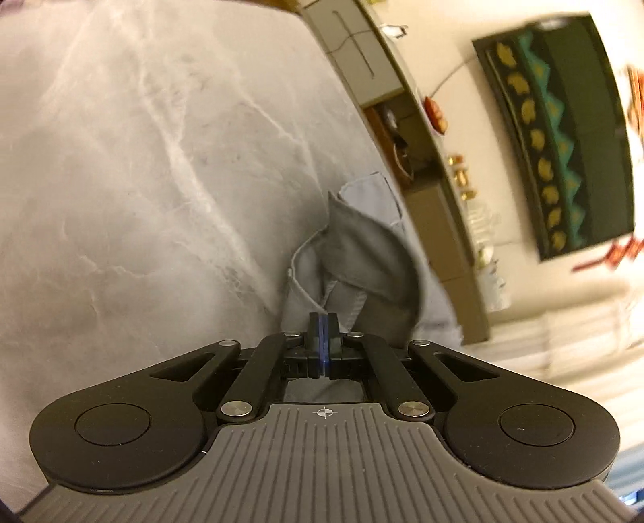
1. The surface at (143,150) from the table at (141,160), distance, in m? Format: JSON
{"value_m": 0.007}
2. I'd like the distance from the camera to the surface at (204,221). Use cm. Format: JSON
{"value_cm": 15.6}
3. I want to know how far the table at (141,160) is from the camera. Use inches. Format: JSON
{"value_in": 5.0}
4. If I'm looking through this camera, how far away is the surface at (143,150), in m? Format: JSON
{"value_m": 0.130}
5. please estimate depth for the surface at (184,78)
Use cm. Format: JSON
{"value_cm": 16.0}
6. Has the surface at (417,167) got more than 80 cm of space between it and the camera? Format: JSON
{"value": true}
